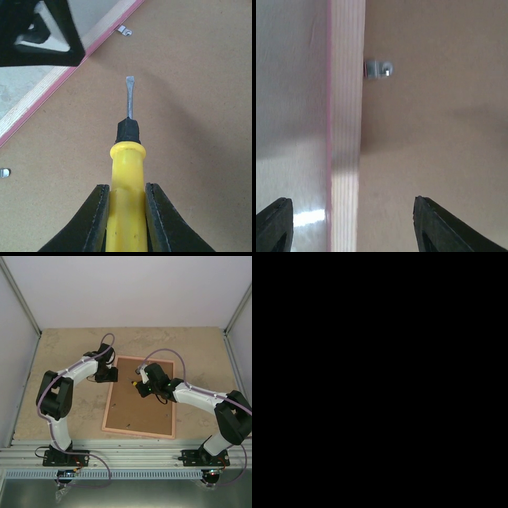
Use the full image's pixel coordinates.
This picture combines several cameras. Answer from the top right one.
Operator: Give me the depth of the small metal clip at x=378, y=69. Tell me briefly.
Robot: Looks like 11.2 cm.
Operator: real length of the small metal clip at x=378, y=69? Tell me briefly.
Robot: My estimate is 1.6 cm.
